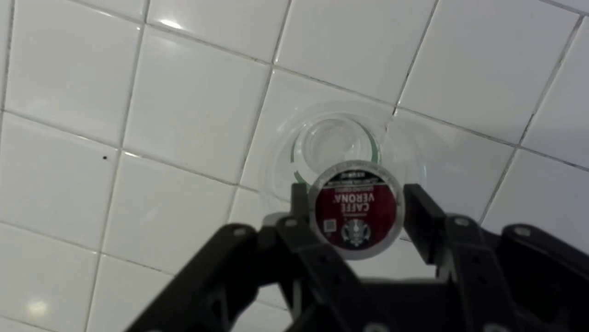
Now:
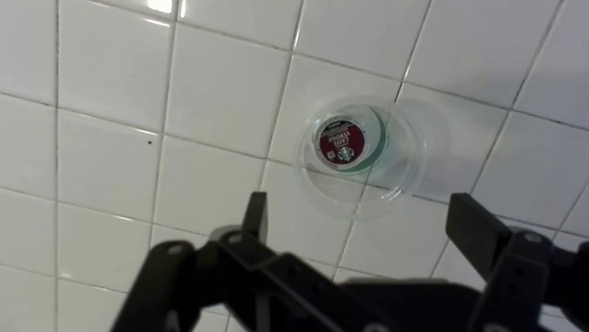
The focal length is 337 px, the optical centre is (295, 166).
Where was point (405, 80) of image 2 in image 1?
[399, 106]
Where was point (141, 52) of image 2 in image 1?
[104, 55]
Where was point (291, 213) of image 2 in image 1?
hidden
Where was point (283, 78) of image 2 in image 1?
[262, 94]
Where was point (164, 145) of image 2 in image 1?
[121, 161]
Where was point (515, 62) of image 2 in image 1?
[524, 93]
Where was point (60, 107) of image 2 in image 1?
[6, 110]
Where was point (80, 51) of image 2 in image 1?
[35, 49]
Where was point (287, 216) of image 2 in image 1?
hidden
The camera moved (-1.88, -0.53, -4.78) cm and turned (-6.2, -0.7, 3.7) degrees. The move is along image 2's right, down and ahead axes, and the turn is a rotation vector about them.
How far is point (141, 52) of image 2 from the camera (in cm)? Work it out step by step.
Match in image 1: (104, 55)
Lens distortion: small
Without the rotation = (104, 55) rotated by (6.2, 0.7, -3.7) degrees = (94, 27)
Shift in x = 94 - 141 = -47 px
Pixels from centre = 94 - 295 = -201 px
Depth = (focal length * move right - pixels from centre * move ahead) / shift = (337 * (-1.88) - (-201) * (-4.78)) / (-47) = (-633.56 - 960.78) / (-47) = -1594.34 / (-47) = 33.9 cm
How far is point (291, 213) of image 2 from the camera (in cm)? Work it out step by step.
Match in image 1: hidden, so can't triangulate
Depth: about 38.7 cm
